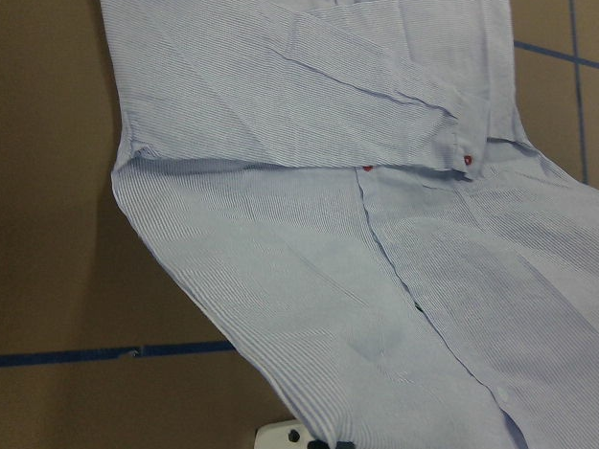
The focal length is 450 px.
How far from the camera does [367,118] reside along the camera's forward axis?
527 mm

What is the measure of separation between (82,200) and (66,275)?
0.226ft

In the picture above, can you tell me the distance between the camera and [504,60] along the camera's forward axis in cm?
62.7

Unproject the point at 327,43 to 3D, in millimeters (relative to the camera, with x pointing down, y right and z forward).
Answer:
(-208, 32, 514)

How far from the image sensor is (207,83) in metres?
0.446

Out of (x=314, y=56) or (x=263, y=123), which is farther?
(x=314, y=56)

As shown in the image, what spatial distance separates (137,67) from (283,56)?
153mm

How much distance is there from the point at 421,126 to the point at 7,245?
46.1cm

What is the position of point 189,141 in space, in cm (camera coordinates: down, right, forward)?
(-8.0, -10.6, 42.8)

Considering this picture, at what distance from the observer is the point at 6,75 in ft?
1.285

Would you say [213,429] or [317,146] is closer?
[213,429]

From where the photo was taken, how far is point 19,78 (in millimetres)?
396

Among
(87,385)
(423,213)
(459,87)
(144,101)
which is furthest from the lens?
(459,87)

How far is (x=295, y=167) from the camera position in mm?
470

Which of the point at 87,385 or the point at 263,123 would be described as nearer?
the point at 87,385

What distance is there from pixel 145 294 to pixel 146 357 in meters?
0.059

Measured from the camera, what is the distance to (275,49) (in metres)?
0.484

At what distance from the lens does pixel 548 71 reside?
667 millimetres

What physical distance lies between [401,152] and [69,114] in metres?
0.359

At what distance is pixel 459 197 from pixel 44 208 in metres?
0.466

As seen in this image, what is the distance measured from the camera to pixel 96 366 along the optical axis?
400 millimetres

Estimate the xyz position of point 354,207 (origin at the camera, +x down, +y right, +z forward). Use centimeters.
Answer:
(-1.9, 6.1, 50.0)

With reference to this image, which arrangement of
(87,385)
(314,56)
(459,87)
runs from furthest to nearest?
(459,87) → (314,56) → (87,385)
